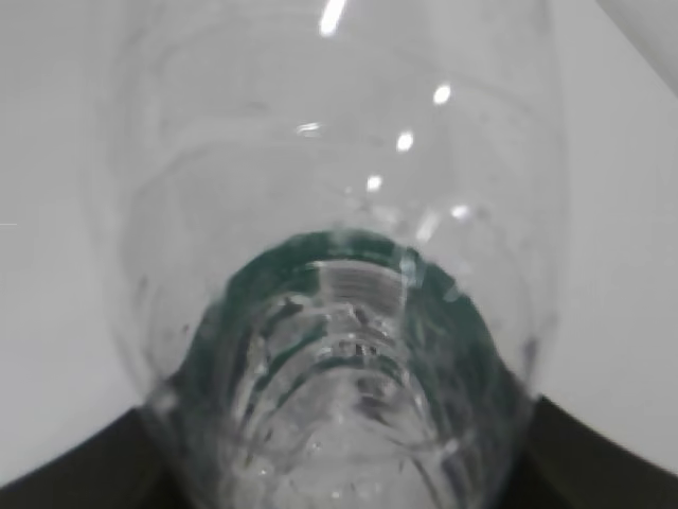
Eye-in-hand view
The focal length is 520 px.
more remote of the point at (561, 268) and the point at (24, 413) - the point at (561, 268)
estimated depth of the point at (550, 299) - 12 inches
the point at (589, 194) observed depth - 14 inches
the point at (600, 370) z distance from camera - 12 inches
